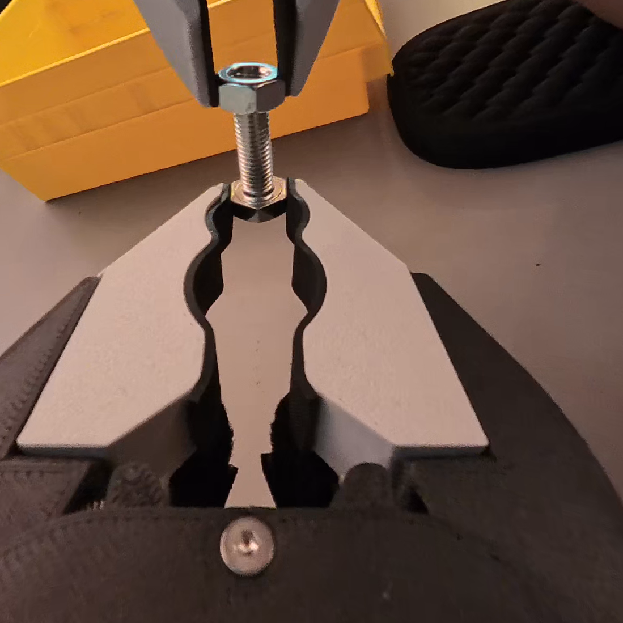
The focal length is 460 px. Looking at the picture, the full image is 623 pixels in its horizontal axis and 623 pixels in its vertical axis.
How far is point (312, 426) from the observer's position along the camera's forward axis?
78mm

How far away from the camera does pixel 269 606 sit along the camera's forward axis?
52 millimetres

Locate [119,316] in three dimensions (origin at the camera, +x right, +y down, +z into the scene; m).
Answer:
(-0.036, 0.000, 0.084)

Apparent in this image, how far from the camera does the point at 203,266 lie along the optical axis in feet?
0.320

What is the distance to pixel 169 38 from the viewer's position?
0.090 metres

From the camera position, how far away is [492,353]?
84 millimetres

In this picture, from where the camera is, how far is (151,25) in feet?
0.294

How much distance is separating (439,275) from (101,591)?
0.621 ft

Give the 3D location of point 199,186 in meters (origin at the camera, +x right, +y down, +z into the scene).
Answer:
(-0.078, -0.087, 0.295)

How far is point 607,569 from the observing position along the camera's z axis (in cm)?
6.2

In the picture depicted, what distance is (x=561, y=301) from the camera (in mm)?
197

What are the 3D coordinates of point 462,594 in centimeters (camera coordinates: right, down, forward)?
(1.5, 2.8, 5.5)

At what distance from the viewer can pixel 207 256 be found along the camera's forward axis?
0.324ft
